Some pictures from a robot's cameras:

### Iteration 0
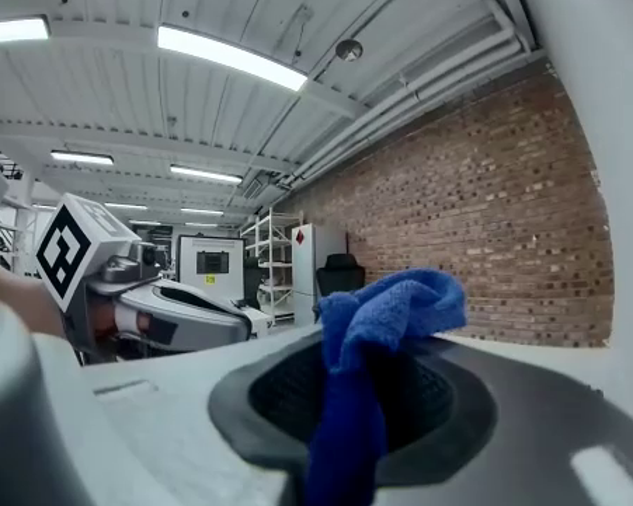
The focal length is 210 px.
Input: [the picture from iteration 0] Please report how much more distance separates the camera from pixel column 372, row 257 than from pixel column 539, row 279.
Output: Looks like 4.8 feet.
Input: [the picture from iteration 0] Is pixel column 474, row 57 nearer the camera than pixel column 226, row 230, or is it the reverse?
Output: Pixel column 474, row 57 is the nearer one.

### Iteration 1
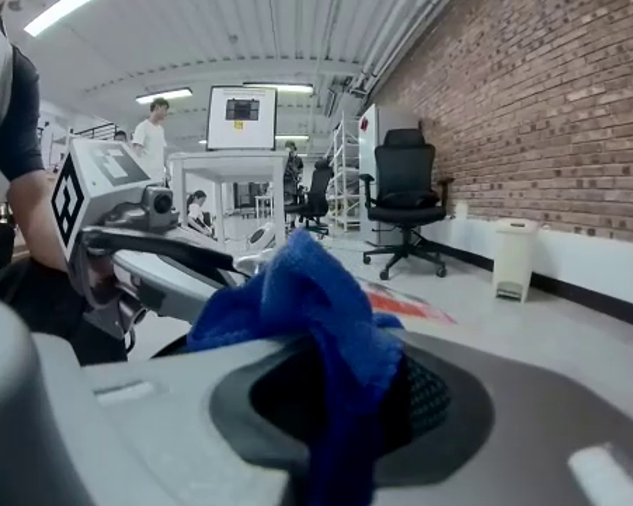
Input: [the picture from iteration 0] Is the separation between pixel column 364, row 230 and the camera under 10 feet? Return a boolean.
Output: True

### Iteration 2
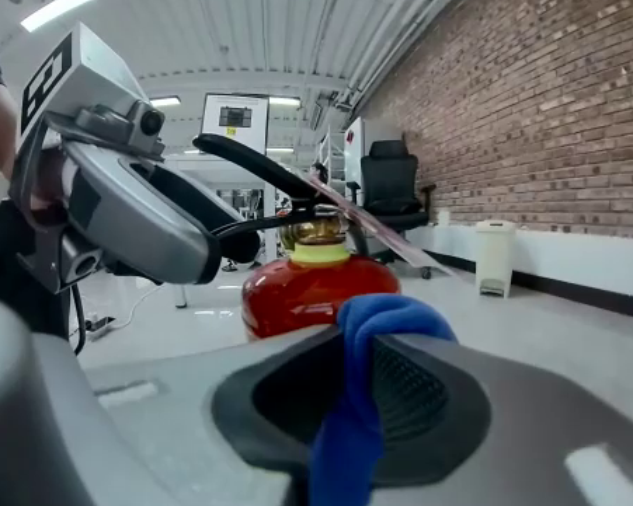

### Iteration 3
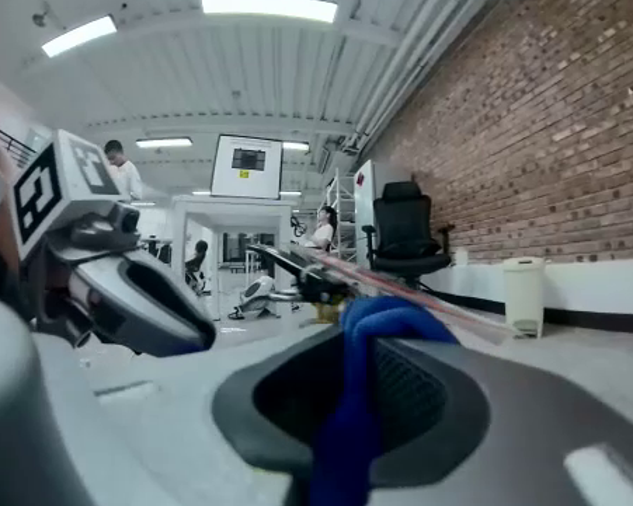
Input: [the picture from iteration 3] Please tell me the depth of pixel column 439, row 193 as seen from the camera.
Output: 5.9 feet, roughly.
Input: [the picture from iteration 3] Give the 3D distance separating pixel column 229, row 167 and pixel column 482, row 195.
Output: That's roughly 5.9 feet.
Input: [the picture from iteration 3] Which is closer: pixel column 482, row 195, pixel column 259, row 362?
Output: Pixel column 259, row 362, I think.
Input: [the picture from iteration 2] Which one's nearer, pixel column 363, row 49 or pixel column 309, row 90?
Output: It's pixel column 363, row 49.
